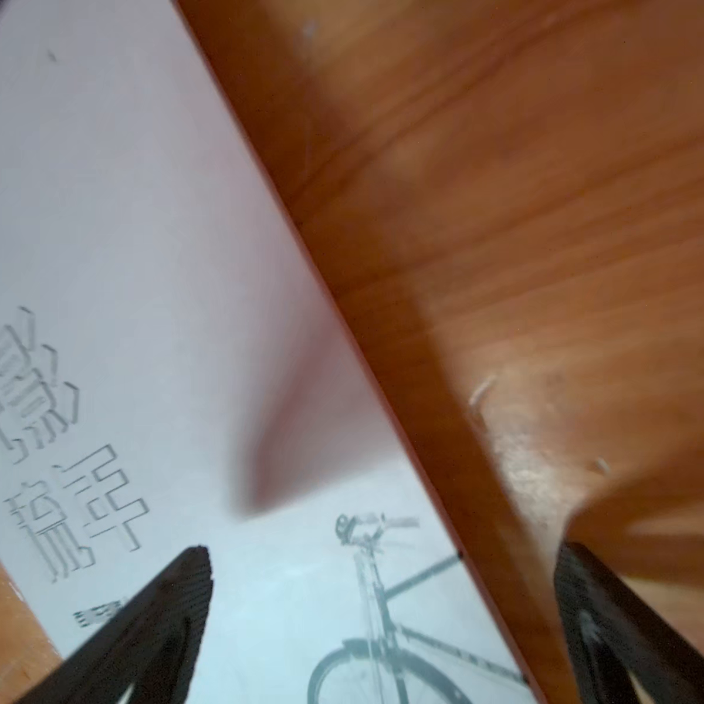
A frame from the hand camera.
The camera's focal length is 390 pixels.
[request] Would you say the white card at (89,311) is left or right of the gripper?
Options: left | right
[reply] left
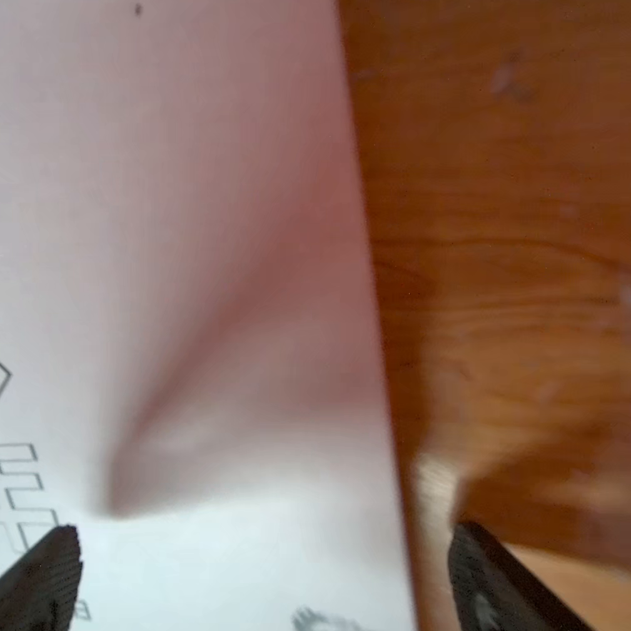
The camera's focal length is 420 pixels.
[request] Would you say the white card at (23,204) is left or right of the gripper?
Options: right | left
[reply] left
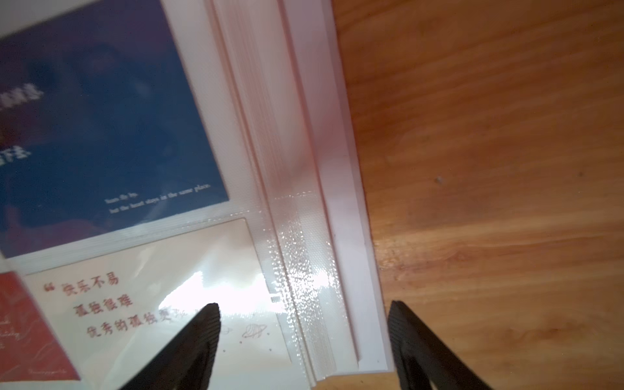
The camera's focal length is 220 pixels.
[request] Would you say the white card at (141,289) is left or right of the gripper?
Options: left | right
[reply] left
